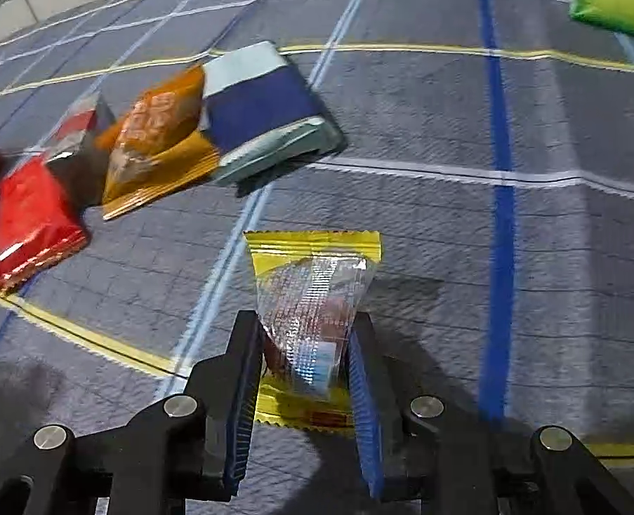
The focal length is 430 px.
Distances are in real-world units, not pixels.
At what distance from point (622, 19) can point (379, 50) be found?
0.180m

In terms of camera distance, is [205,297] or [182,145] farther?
[182,145]

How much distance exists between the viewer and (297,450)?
12.2cm

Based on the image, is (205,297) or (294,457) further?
(205,297)

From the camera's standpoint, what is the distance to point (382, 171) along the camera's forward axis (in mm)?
183

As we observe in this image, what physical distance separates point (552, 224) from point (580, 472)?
109 millimetres

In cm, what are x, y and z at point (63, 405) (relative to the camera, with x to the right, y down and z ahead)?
(-9.8, 6.1, 14.3)

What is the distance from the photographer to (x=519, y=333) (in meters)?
0.129

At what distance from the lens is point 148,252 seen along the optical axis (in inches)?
7.17

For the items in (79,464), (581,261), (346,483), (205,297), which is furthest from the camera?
(205,297)

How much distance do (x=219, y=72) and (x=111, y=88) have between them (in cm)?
12.5

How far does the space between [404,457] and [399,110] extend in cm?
17.5

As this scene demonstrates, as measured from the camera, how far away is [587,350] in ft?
0.388

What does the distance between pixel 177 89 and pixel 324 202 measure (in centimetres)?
9.7

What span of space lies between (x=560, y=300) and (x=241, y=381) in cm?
10.7

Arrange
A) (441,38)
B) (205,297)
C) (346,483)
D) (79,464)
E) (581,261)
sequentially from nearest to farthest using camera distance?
1. (79,464)
2. (346,483)
3. (581,261)
4. (205,297)
5. (441,38)

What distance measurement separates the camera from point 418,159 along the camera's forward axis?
18.4cm

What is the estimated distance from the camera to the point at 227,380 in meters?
0.091

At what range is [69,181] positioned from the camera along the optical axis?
19.6cm

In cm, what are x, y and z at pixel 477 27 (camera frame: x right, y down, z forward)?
(11.1, -15.1, 24.7)

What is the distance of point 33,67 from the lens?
412 mm

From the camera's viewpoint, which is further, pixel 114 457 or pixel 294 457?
pixel 294 457

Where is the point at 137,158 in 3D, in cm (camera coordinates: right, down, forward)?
(-8.6, -4.6, 19.1)
